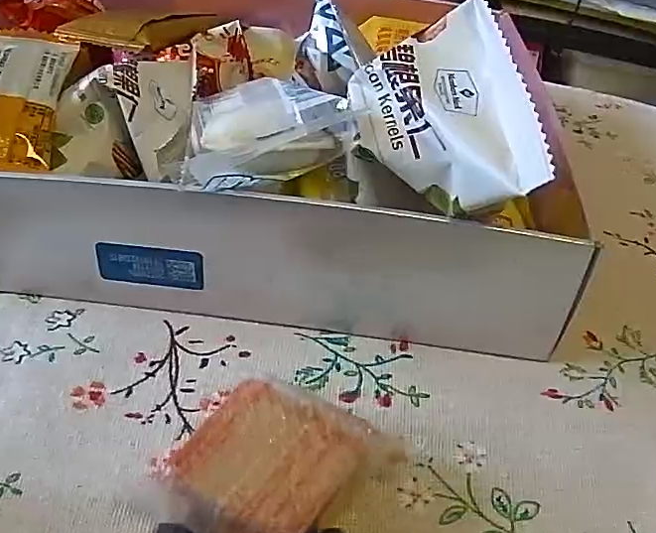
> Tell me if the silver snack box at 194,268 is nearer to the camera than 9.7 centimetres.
No.
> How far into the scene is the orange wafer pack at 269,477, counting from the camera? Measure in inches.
6 inches.
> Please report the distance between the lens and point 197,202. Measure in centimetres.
20 centimetres.
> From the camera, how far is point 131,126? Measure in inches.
9 inches.
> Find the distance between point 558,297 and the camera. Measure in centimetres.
21 centimetres.
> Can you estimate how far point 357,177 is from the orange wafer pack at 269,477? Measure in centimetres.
10 centimetres.
